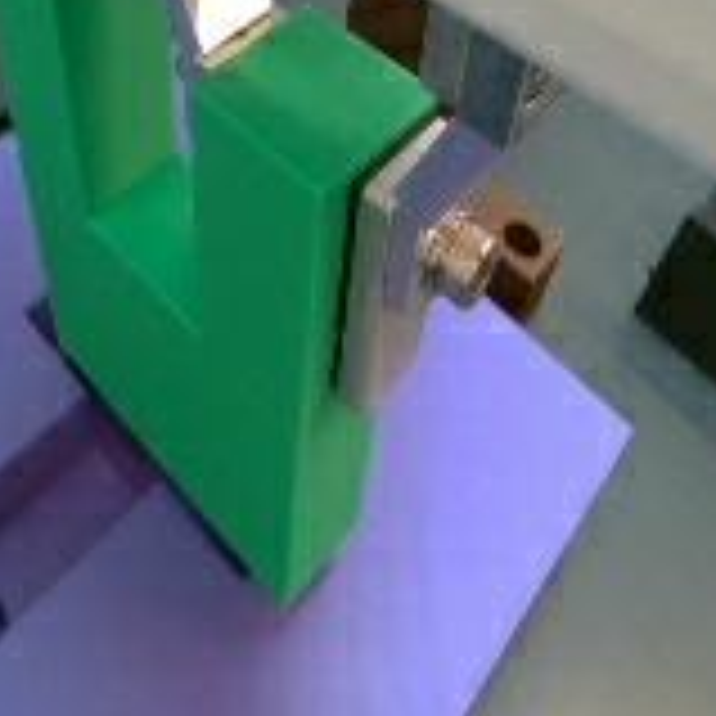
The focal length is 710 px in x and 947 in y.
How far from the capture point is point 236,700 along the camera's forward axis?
0.177m

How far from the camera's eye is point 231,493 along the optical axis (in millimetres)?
170

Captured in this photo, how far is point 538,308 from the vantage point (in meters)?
0.364

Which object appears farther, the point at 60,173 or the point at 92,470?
the point at 92,470

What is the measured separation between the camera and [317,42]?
131mm

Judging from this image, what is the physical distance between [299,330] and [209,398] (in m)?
0.042

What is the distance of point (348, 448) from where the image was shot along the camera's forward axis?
16.4 cm

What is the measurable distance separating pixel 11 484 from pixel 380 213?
14.8 cm

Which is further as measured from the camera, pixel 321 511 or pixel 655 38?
pixel 321 511

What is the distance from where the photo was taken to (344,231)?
0.120m

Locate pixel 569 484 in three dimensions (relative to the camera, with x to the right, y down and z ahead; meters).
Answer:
(0.068, 0.031, 0.239)

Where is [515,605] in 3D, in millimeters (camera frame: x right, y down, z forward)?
(46, 55, 211)

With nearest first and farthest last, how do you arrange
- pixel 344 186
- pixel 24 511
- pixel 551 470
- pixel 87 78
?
pixel 344 186, pixel 87 78, pixel 24 511, pixel 551 470

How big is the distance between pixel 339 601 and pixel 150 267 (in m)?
0.089

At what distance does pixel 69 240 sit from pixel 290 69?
0.271 ft

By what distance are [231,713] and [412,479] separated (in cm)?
8.2

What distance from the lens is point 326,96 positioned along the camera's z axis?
122 mm

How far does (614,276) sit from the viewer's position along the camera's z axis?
1.279 ft

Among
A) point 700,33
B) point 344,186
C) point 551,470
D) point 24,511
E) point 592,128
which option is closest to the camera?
point 700,33

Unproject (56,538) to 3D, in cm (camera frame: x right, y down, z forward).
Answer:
(-9.5, 4.2, 21.0)

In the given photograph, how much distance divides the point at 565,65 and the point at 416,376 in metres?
0.175

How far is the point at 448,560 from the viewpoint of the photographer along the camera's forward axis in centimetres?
21.4

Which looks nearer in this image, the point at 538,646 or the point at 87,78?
the point at 87,78
